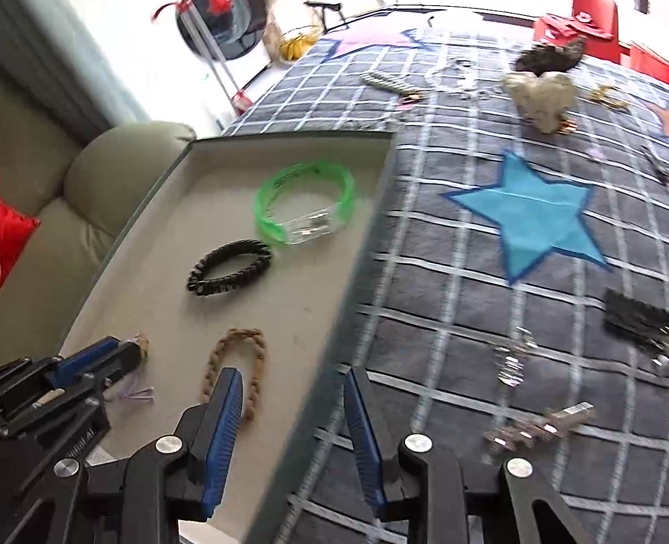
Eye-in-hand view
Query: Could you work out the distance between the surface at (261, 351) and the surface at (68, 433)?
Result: Roughly 11.8 cm in a straight line.
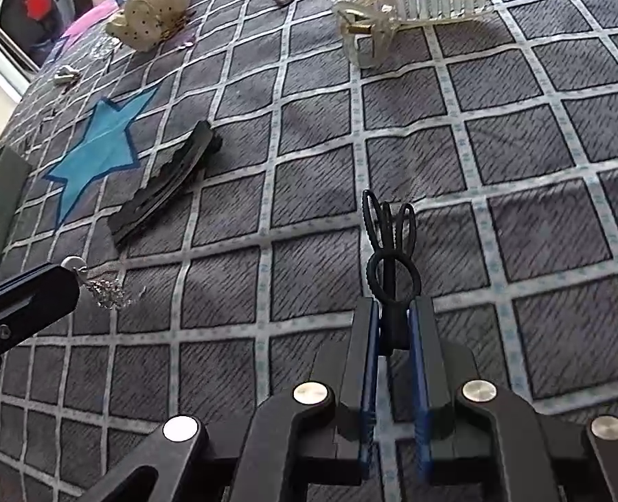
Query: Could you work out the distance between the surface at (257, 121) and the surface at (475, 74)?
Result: Roughly 11.1 cm in a straight line.
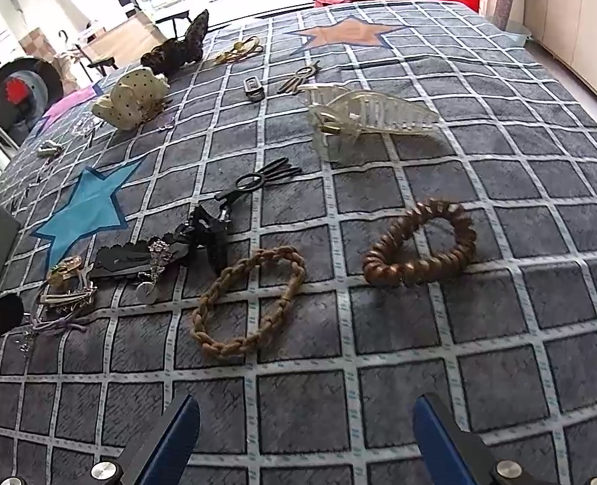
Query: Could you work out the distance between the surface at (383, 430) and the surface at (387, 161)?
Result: Roughly 15.2 cm in a straight line.
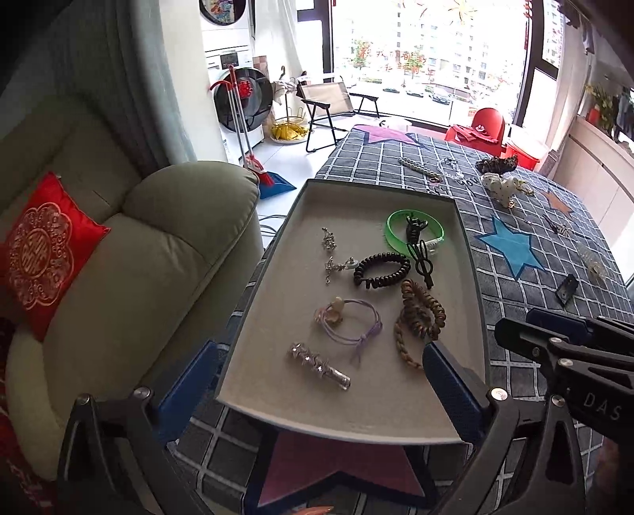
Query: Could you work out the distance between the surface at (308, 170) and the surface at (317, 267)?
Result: Roughly 138.5 cm in a straight line.
